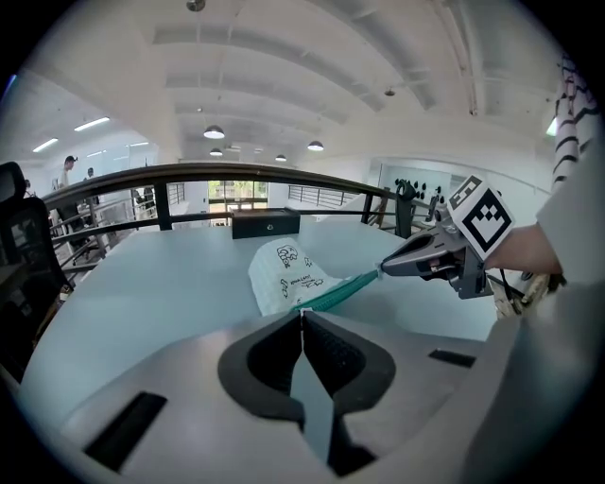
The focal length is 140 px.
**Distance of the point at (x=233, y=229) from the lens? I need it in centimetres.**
approx. 42.6 centimetres

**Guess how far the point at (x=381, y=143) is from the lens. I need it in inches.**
approx. 148.7 inches

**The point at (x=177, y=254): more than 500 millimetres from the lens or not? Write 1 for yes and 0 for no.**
0

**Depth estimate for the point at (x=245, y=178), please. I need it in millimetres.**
approx. 612 millimetres

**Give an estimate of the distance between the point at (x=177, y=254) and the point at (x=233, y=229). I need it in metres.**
approx. 0.181 metres

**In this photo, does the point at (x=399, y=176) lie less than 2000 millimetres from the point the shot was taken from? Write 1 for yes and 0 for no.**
0

